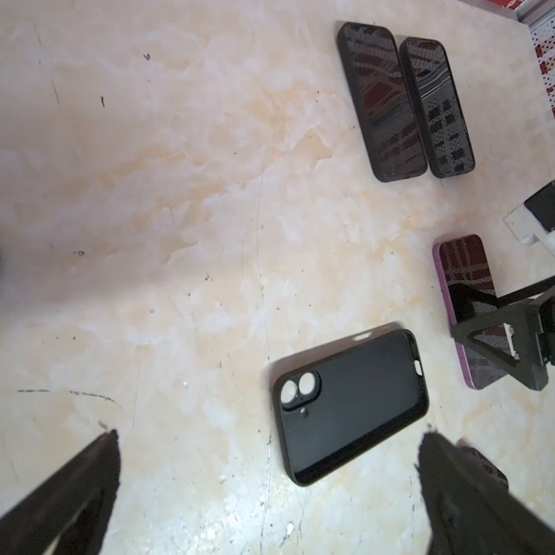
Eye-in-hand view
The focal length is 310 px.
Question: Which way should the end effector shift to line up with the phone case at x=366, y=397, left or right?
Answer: Right for the phone case at x=366, y=397.

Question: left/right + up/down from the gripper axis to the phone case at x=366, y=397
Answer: You'd move 0.083 metres to the right and 0.115 metres down.

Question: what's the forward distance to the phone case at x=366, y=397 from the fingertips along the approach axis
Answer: Looks like 0.128 metres.

